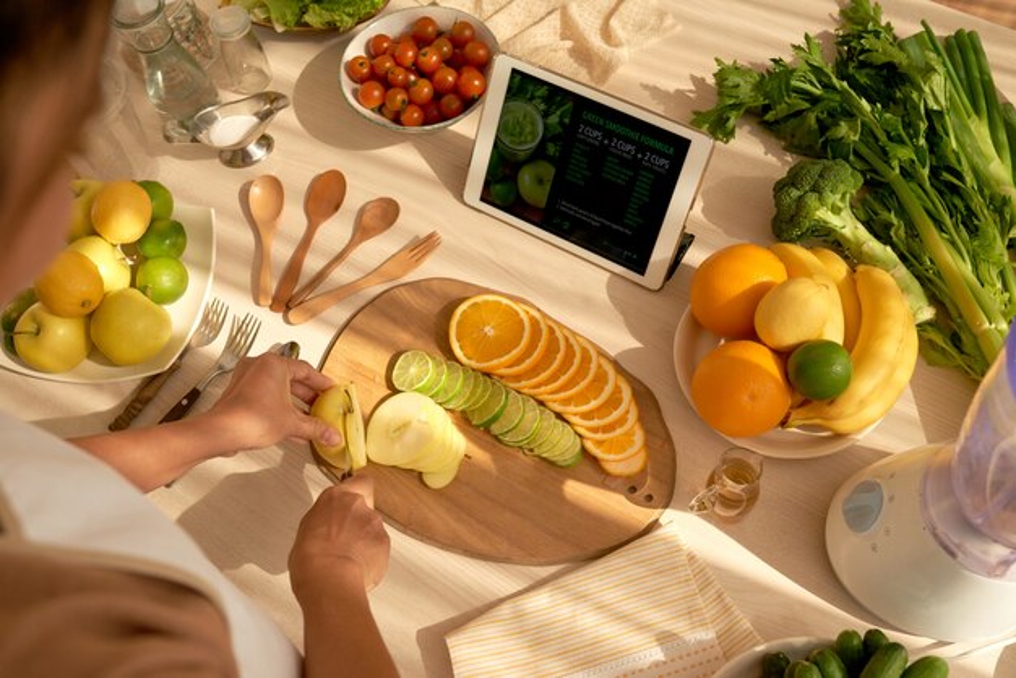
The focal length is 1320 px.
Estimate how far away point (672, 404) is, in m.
1.357
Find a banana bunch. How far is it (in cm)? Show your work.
Pixel: (870, 359)
Edges: (843, 433), (896, 284)
Size in pixels = √((896 − 843)² + (433 − 284)²) = 158 px
Actual size ≈ 15.4 cm
Depth = focal length × actual size / size in pixels = 1320 × 15.4 / 158 = 128.7 cm
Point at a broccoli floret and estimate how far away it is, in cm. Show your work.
Pixel: (838, 221)
Edges: (787, 174), (934, 312)
Size in pixels = √((934 − 787)² + (312 − 174)²) = 202 px
Actual size ≈ 21.0 cm
Depth = focal length × actual size / size in pixels = 1320 × 21.0 / 202 = 137.2 cm
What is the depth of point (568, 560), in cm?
126.9
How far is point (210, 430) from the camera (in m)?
1.243
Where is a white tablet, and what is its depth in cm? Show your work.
Pixel: (585, 169)
Edges: (484, 111), (682, 227)
Size in pixels = √((682 − 484)² + (227 − 111)²) = 229 px
Actual size ≈ 24.3 cm
Depth = focal length × actual size / size in pixels = 1320 × 24.3 / 229 = 140.1 cm
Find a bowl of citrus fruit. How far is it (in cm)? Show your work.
Pixel: (794, 347)
Edges: (677, 334), (914, 360)
Size in pixels = √((914 − 677)² + (360 − 334)²) = 238 px
Actual size ≈ 23.1 cm
Depth = focal length × actual size / size in pixels = 1320 × 23.1 / 238 = 128.1 cm
